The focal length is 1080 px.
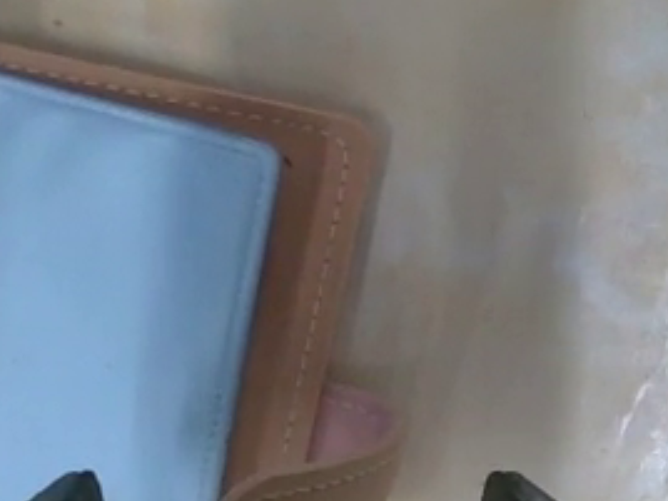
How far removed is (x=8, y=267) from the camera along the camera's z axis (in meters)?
0.162

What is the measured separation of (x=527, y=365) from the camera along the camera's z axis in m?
0.168

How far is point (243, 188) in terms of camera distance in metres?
0.150

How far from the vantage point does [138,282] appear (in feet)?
0.516

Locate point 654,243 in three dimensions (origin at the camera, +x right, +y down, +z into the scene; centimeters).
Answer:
(4.7, -0.1, 16.1)

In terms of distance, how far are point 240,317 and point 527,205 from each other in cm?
4.6

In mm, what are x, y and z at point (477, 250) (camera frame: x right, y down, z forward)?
(22, 0, 164)

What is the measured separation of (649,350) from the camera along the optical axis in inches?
6.49

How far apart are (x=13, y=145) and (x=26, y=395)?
39 mm

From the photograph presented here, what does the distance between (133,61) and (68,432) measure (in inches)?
2.27

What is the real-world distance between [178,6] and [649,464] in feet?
0.331

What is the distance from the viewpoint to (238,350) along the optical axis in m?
0.156

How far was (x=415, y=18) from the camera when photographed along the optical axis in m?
0.157

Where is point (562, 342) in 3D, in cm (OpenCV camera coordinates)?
(3.5, 1.4, 16.6)

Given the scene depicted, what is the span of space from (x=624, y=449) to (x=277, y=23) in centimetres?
8.5

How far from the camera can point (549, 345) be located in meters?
0.167

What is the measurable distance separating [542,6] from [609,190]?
28 millimetres

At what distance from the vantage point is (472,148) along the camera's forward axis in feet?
0.526
